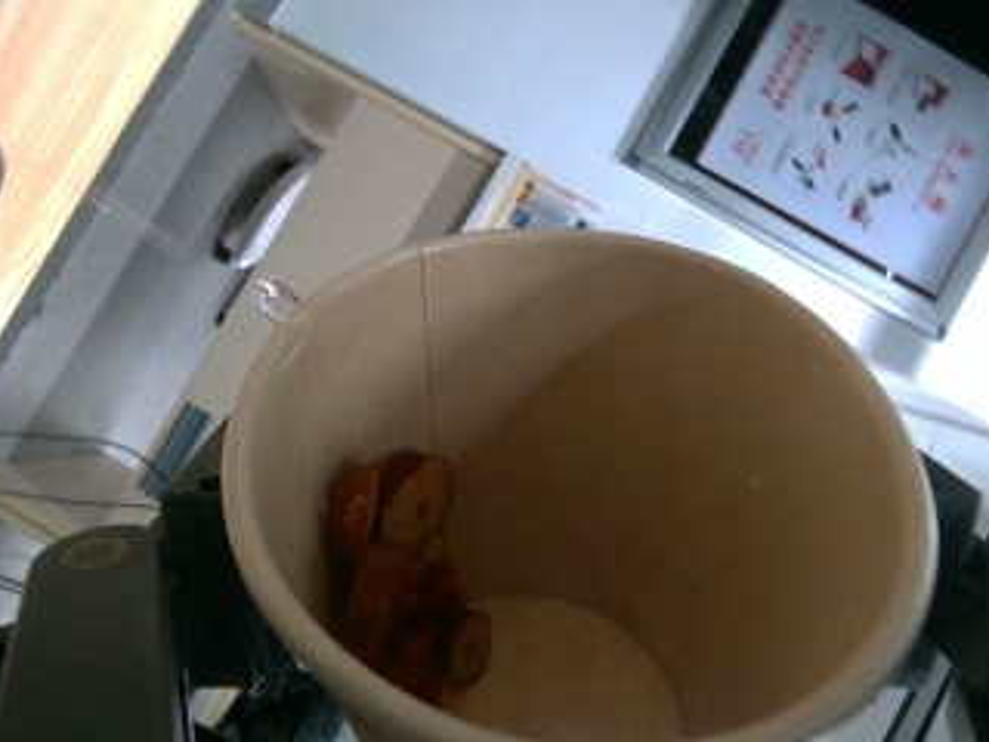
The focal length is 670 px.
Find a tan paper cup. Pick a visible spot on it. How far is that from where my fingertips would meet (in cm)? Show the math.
Where the fingertips would meet: pixel (530, 410), depth ~ 11.2 cm
Tan paper cup: pixel (690, 527), depth ~ 11.2 cm
Forward = object depth - fingertip depth = 11.2 - 11.2 = 0.0 cm
Right of the fingertips ~ 2.7 cm
Down from the fingertips ~ 2.0 cm
Straight-line distance = sqrt(forward**2 + right**2 + down**2) = sqrt(0.0**2 + 2.7**2 + 2.0**2) = 3.4 cm
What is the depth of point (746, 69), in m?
1.44
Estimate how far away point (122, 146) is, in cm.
133.7
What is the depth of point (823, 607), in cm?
7.7
